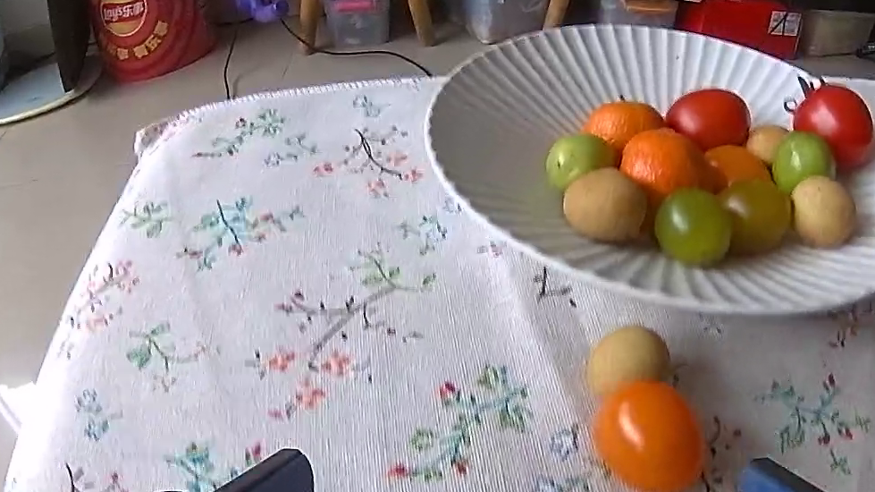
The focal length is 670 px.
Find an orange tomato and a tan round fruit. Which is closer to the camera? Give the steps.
Orange tomato: at (649, 436), depth: about 17.9 cm
Tan round fruit: at (626, 361), depth: about 20.3 cm
Depths: 17.9 < 20.3
Answer: orange tomato
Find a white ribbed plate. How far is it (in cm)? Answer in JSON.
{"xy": [509, 114], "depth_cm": 28.2}
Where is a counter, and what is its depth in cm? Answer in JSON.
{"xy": [259, 266], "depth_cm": 25.2}
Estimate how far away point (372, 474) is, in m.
0.191
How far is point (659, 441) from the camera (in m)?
0.178
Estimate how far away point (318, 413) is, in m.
0.205
